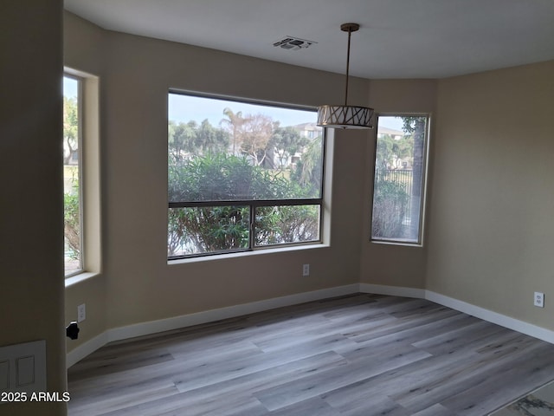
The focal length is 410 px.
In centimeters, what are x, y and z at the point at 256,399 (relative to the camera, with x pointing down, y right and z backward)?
(123, -13, -261)

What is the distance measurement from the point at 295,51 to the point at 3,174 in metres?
3.15

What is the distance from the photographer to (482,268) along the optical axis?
411 cm

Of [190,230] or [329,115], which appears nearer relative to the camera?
[329,115]

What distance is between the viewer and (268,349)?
3.31 metres

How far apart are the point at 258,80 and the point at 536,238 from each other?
116 inches

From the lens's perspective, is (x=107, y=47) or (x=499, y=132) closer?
(x=107, y=47)

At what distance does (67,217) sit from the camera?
304 centimetres

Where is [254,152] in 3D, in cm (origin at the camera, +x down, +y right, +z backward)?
(-56, -22, -409)

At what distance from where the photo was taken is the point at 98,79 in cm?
308

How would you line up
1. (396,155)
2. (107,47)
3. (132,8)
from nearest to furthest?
(132,8) < (107,47) < (396,155)

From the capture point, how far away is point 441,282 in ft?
14.9

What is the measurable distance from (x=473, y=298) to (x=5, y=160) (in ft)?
14.4

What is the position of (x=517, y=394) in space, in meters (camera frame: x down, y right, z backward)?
(1.26, 1.63, -2.76)

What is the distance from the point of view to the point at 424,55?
3.54 metres

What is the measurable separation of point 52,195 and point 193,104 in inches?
116

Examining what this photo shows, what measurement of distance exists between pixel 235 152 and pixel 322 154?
1.08 meters

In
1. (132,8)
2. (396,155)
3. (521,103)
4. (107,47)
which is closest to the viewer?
(132,8)

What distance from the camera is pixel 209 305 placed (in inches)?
150

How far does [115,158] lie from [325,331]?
2.34m

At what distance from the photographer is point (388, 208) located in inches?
187

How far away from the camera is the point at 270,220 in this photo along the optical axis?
14.0 ft
